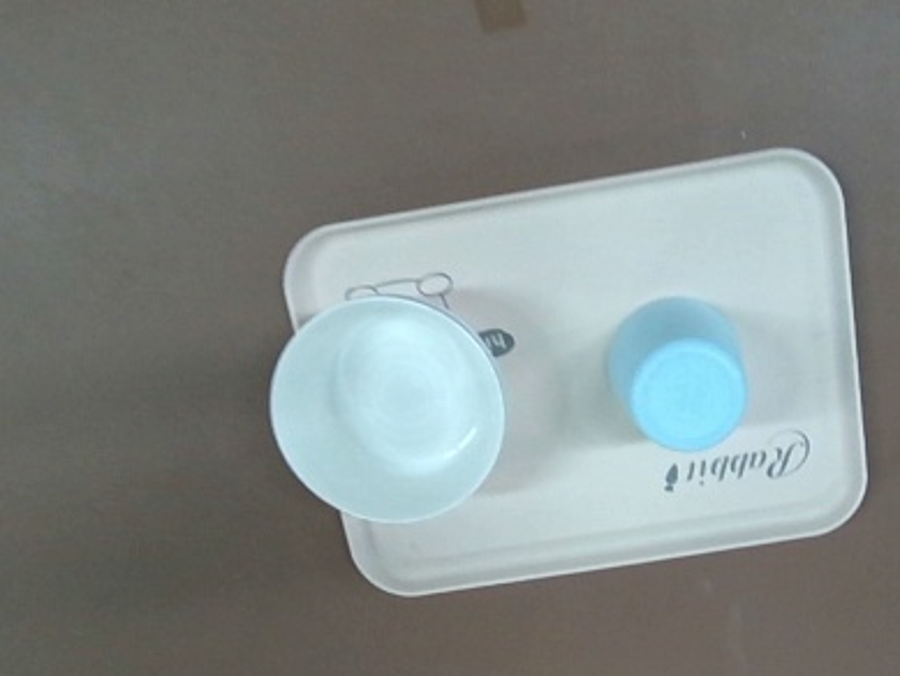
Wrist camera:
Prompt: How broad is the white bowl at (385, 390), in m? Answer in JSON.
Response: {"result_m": 0.118}

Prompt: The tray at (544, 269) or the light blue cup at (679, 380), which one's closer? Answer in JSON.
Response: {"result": "light blue cup"}

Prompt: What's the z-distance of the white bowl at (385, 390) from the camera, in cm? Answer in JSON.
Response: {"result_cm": 49.5}

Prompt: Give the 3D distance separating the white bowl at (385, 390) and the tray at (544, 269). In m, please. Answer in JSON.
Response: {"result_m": 0.110}

